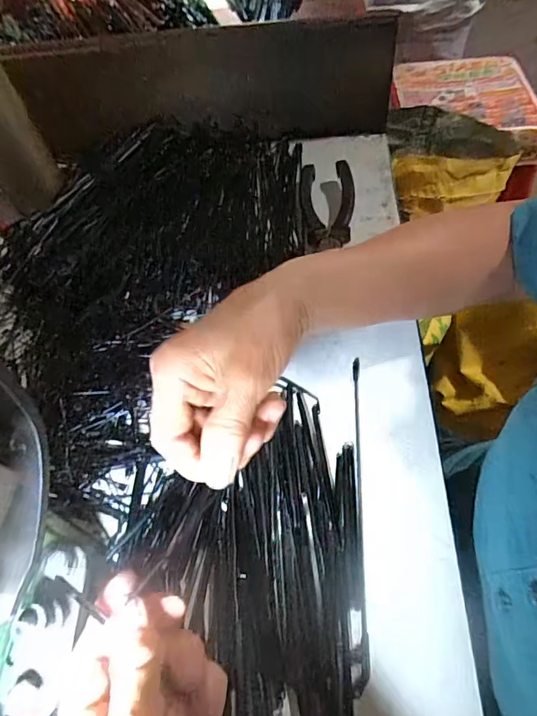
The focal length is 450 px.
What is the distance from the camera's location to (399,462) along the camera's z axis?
31.5 cm

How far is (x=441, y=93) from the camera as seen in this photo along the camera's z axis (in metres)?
0.995

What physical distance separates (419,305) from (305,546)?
17.6 centimetres

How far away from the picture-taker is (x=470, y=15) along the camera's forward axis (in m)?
1.131

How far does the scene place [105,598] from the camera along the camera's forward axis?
0.229m

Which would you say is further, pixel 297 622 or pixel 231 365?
pixel 297 622

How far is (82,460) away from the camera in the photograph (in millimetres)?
333

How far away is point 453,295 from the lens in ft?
1.022

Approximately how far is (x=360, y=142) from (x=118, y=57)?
0.273m

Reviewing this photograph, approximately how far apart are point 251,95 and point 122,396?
0.357m

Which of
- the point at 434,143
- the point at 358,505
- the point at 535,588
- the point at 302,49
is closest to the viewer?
the point at 535,588

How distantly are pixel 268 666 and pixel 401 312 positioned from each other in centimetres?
22.8

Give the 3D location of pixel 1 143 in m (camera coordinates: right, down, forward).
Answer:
(-0.262, -0.211, 0.444)

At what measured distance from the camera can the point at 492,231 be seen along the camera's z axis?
0.302 meters

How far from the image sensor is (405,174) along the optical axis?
1.723ft

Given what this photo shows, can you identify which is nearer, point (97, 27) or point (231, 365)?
point (231, 365)

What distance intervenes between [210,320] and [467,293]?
0.623ft

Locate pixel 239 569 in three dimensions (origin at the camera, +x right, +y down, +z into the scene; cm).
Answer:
(-1.7, 12.9, 28.2)

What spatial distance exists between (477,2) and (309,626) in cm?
147.9

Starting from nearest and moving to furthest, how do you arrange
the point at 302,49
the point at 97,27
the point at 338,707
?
1. the point at 338,707
2. the point at 302,49
3. the point at 97,27

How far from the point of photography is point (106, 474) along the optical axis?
1.087 ft

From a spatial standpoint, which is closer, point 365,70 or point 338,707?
point 338,707

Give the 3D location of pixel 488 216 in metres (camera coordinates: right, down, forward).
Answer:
(0.152, -0.098, 0.308)
